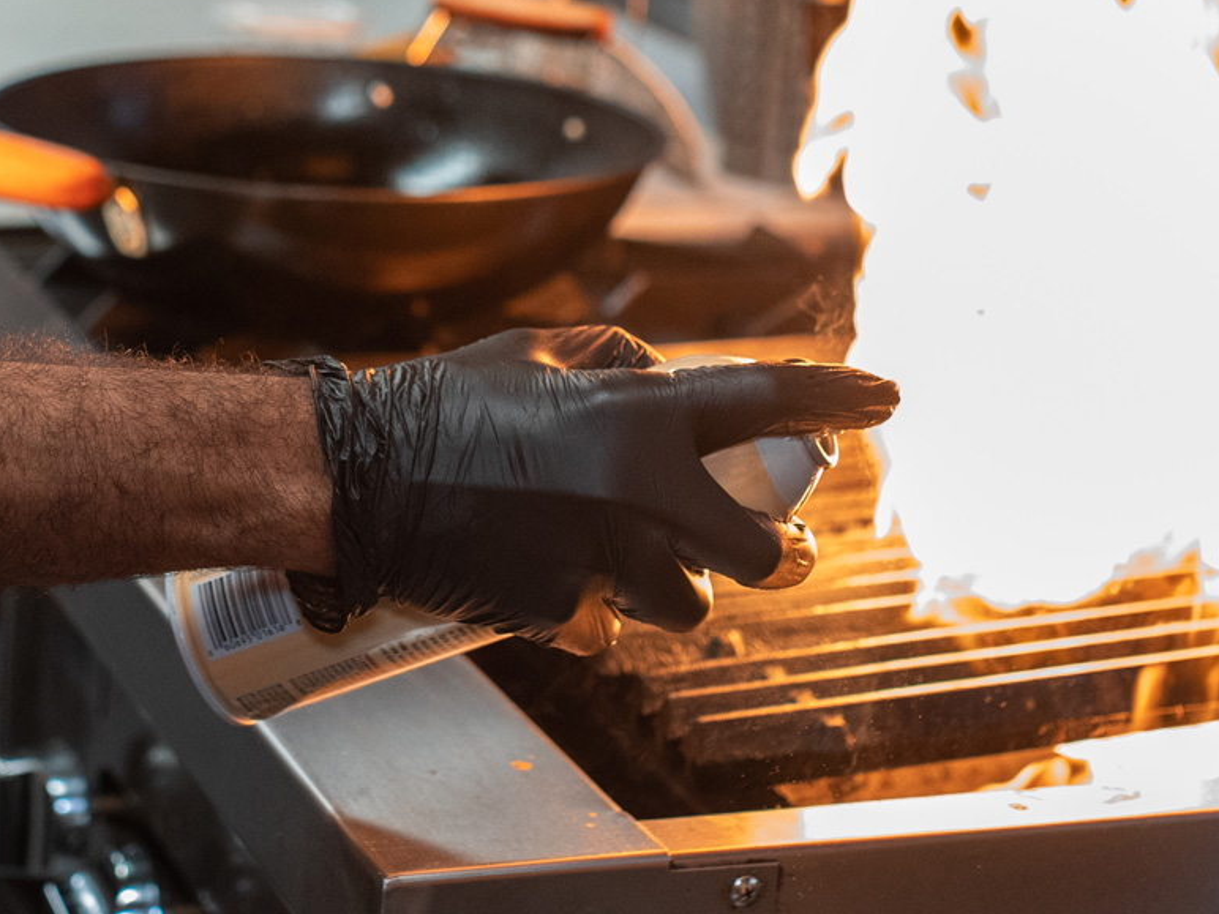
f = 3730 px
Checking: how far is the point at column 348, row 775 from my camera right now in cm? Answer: 134cm.
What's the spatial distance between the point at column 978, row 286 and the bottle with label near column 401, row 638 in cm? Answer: Looks like 40cm.
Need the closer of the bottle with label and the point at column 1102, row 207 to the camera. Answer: The bottle with label sits closer.
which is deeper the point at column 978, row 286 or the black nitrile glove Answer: The point at column 978, row 286 is the more distant one.
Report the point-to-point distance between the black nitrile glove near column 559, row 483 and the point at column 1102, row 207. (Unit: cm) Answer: Around 47cm.
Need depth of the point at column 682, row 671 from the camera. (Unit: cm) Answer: The depth is 143cm.
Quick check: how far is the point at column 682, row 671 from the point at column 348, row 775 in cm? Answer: Just about 15cm.
